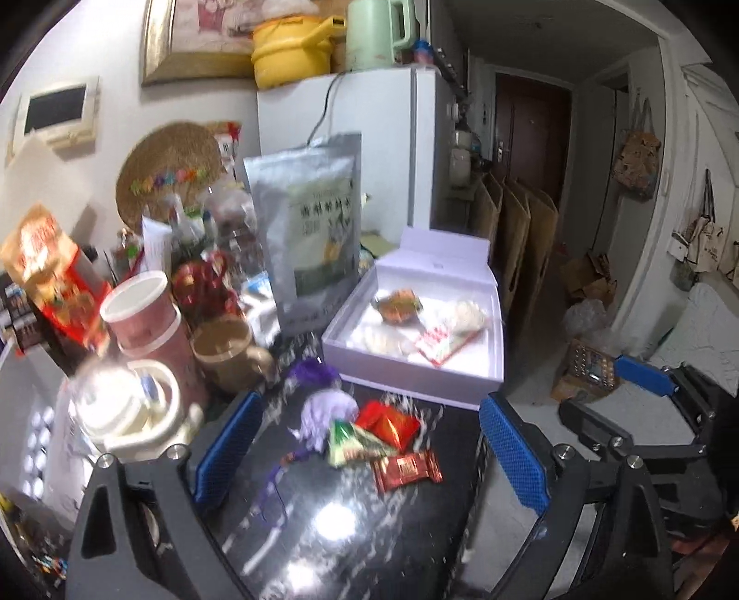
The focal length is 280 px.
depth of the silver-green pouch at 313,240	0.378 metres
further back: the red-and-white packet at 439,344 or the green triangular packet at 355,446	the red-and-white packet
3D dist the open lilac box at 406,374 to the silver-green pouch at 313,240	0.216 metres
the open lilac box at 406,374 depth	0.323 metres
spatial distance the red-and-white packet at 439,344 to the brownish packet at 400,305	0.081 metres
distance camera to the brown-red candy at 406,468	0.255 metres
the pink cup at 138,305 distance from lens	0.203 metres
